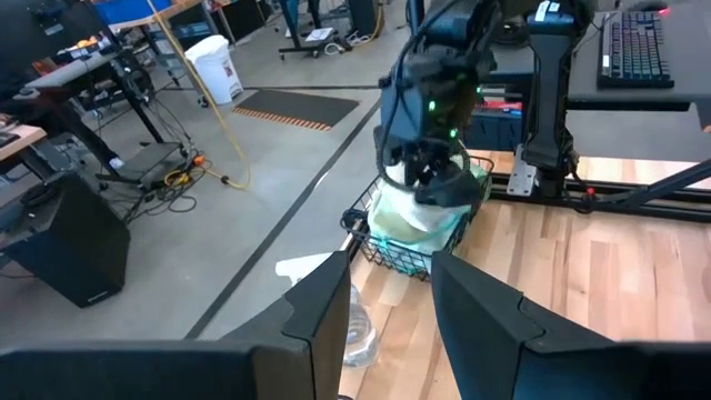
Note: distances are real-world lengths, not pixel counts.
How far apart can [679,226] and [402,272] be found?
0.526m

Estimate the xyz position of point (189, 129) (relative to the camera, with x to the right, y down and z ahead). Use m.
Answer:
(-1.732, -0.758, 3.663)

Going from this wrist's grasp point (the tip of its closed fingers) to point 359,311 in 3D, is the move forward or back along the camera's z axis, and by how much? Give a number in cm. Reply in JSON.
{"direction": "forward", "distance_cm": 47.1}

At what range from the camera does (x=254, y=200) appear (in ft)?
8.302

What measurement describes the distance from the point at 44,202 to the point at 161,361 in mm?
2622

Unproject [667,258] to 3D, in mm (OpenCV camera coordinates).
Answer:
(545, 97, 628)

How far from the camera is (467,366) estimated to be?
8.0 centimetres

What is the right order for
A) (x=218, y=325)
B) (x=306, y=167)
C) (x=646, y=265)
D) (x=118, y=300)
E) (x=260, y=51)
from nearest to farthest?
(x=646, y=265), (x=218, y=325), (x=118, y=300), (x=306, y=167), (x=260, y=51)

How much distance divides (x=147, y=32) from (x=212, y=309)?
4073 millimetres

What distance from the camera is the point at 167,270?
221.1 centimetres

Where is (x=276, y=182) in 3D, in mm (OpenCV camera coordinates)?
(-603, -152, 2630)

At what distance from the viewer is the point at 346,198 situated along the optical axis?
2.304 m

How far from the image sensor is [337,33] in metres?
4.422

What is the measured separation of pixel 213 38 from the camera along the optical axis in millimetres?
3758

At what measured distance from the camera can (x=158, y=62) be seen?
462.7cm

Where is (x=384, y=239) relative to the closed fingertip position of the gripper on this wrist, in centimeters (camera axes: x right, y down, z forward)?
(4.1, 5.1, 59.9)

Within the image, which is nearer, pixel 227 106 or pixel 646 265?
pixel 646 265

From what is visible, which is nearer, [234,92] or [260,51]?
[234,92]

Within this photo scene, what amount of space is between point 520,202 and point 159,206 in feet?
9.014

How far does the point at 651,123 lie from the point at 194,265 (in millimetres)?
2890

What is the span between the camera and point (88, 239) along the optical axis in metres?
2.069

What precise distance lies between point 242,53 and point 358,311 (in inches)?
212.15

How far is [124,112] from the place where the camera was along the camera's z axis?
168.03 inches

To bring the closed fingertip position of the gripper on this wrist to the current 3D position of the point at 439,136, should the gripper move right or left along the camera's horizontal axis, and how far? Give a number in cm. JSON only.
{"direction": "right", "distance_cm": 8.0}

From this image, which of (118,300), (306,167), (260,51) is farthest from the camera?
(260,51)

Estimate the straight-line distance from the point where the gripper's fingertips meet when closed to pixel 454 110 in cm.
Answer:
32.6
